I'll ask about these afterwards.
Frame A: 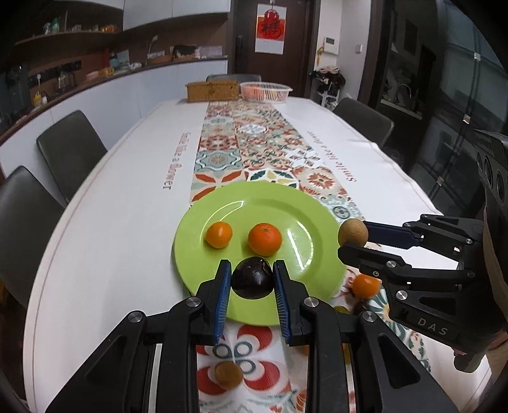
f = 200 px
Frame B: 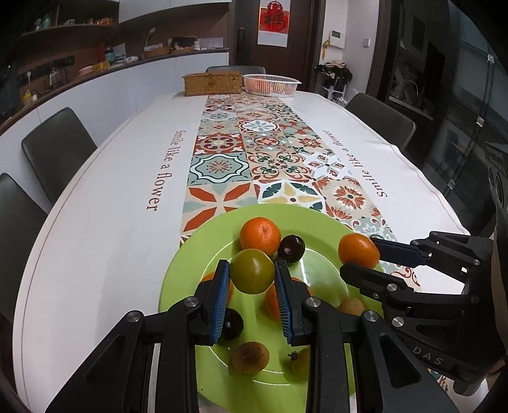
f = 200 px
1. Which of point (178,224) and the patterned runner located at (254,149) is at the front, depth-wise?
point (178,224)
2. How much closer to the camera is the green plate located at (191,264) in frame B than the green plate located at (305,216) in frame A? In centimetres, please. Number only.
10.6
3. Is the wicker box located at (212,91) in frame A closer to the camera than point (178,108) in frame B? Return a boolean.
False
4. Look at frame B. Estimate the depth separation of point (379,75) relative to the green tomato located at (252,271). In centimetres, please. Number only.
101.1
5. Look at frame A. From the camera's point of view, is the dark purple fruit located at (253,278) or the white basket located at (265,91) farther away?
white basket
